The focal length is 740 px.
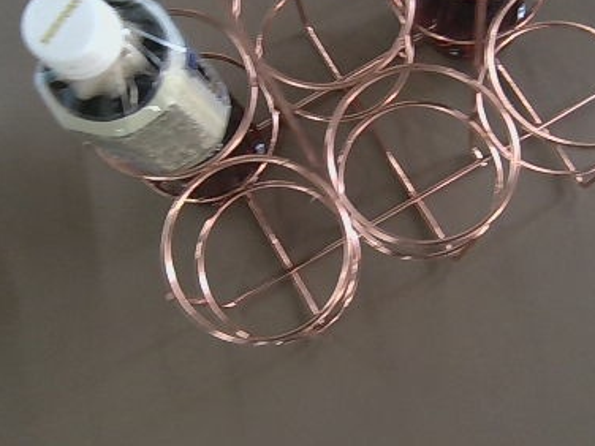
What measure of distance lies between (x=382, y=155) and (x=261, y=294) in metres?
0.112

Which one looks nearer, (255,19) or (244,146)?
(244,146)

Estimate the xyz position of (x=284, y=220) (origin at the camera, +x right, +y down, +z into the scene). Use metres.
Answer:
(-0.008, -0.002, 0.453)

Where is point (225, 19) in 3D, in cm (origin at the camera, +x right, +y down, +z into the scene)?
(-4.7, -13.4, 48.0)

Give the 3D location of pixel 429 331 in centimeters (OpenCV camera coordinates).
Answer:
(7.7, 6.3, 43.1)

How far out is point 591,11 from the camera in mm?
454

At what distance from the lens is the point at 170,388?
442mm

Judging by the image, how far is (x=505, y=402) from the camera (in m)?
0.419

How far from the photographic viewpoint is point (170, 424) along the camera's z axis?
17.27 inches

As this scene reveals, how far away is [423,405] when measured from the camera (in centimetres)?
42.4

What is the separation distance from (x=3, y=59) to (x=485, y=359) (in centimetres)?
36.4

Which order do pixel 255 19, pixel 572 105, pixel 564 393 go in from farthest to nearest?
pixel 255 19 → pixel 572 105 → pixel 564 393

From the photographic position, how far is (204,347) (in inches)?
17.50

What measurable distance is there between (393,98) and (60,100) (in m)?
0.216

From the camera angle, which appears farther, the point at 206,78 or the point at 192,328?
the point at 192,328

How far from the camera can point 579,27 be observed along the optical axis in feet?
1.475

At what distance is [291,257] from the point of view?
448 millimetres

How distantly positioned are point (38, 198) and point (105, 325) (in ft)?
0.305

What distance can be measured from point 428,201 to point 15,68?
0.938 feet

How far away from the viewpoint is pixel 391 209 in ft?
1.460

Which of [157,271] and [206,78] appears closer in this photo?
[206,78]

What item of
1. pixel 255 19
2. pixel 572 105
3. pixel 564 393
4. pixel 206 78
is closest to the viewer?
pixel 206 78

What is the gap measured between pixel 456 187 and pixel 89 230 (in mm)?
229
